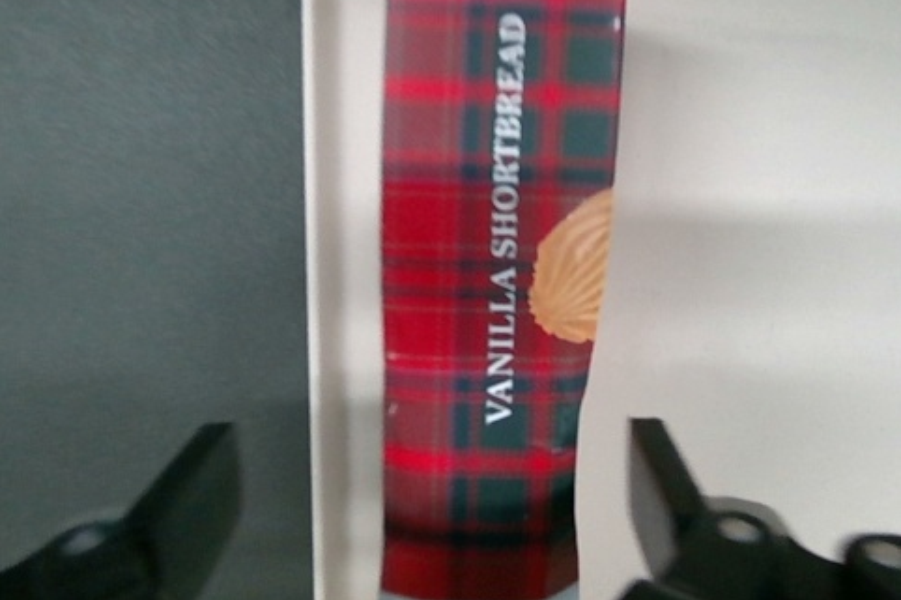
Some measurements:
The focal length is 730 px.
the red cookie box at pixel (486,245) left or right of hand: right
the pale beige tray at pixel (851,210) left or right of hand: right
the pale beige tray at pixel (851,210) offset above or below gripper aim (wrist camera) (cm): 3.6 up
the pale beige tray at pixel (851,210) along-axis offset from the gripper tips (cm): 8.1
